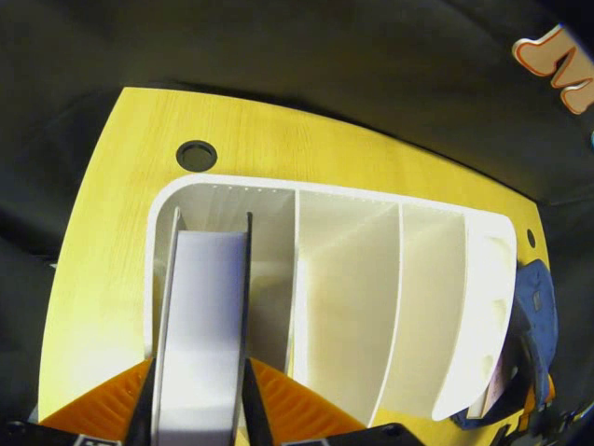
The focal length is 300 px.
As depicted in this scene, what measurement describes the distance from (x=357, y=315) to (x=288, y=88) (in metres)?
0.334

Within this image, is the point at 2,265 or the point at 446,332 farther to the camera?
the point at 2,265

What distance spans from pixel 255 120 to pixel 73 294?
35.8 centimetres

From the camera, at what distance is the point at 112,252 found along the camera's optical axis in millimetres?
272

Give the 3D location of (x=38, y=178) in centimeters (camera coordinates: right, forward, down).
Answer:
(-41.4, 35.4, -9.8)

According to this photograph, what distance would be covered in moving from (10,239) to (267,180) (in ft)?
1.893

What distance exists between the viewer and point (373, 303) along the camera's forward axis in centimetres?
23.6

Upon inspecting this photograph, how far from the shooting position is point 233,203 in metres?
0.187

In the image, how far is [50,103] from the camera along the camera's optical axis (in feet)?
0.888

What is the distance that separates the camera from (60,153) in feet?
1.171

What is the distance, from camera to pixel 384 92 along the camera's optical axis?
1.227ft

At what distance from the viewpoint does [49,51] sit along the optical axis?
200 millimetres

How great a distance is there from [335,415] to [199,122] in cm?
40.7

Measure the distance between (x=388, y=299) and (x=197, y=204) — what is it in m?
0.160

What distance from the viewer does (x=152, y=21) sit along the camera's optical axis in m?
0.226

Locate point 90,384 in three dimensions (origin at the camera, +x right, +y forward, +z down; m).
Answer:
(-0.197, 0.207, 0.189)

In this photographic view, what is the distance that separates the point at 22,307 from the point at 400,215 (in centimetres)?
72.1

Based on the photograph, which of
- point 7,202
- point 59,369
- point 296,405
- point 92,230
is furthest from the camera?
point 7,202

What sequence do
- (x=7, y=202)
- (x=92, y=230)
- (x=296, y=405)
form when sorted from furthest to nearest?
(x=7, y=202) > (x=92, y=230) > (x=296, y=405)

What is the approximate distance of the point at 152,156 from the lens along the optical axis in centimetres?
33.6

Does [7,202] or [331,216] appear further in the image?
[7,202]

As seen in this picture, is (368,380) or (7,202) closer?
(368,380)

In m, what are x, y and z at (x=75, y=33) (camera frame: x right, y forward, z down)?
(-0.213, 0.199, -0.253)
